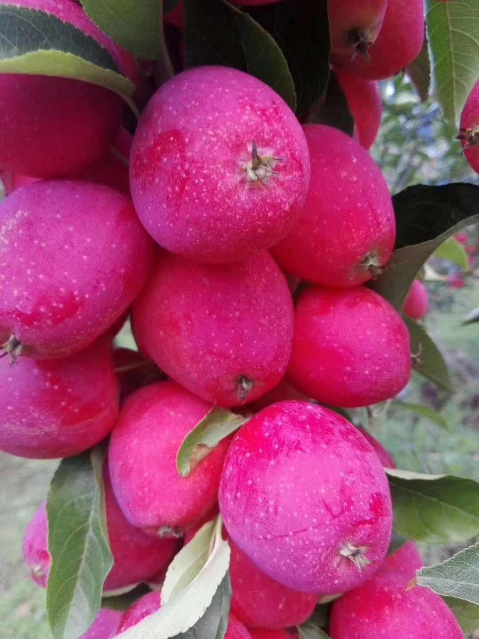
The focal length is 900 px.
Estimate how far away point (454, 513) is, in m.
0.240
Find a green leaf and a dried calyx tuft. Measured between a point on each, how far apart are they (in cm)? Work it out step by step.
Green leaf: at (427, 356), depth ≈ 29.4 cm
Dried calyx tuft: at (260, 166), depth ≈ 18.2 cm
Difference in the image plane ≈ 7.2 cm
Depth difference = 29.4 - 18.2 = 11.2 cm
Total distance = √(difference in the image plane² + depth difference²) = √(7.2² + 11.2²) = 13.3 cm
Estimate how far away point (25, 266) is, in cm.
19.5
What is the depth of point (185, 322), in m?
0.212
